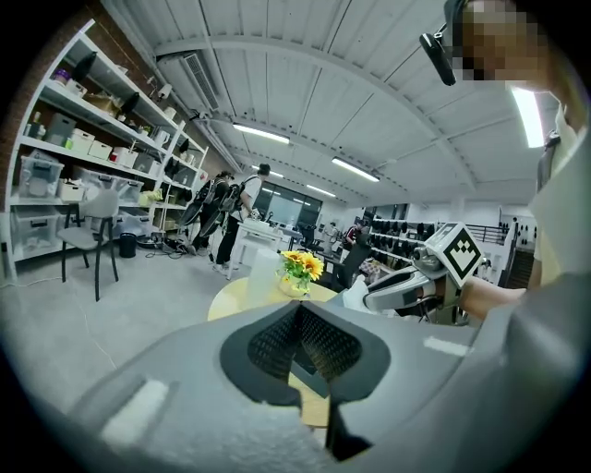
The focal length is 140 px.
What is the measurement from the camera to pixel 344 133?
2290 millimetres

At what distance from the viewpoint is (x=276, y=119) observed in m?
2.453

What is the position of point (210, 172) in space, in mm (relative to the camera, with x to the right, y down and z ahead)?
(-2815, -2004, 3863)

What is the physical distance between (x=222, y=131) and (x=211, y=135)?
0.595 m

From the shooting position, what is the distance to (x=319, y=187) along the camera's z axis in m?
5.050

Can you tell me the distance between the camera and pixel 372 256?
3.733 m

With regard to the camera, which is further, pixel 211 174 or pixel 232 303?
pixel 211 174

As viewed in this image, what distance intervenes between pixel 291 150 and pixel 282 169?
1262mm

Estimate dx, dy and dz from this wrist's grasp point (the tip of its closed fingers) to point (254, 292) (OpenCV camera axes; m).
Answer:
(-0.113, 0.089, 0.209)

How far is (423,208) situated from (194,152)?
7055mm

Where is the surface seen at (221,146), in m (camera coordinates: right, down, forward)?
(-2.250, -2.599, 3.426)

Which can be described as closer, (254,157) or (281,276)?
(281,276)

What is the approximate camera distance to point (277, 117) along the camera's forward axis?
7.797 feet

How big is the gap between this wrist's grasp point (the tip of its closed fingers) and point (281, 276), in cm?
38.4

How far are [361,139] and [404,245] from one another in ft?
8.164

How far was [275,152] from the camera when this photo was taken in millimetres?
4059

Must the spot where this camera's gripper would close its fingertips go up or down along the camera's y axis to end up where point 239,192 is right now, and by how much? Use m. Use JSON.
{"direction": "up", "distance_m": 0.599}

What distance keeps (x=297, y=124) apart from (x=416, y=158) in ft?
8.165

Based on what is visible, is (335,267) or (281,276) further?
(335,267)

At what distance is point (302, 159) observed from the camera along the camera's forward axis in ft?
13.177

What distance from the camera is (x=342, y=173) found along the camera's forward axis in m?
4.072

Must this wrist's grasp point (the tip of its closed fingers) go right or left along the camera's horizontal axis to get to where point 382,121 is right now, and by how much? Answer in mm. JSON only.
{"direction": "right", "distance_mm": 1336}

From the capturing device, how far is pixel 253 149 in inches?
163.79

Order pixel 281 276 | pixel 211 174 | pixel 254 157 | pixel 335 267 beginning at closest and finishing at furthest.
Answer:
pixel 281 276, pixel 335 267, pixel 211 174, pixel 254 157

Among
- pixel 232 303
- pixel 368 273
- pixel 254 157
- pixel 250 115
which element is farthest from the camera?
pixel 254 157

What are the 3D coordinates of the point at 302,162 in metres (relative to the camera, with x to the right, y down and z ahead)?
(0.161, -2.319, 4.184)

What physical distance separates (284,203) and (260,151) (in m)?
1.990
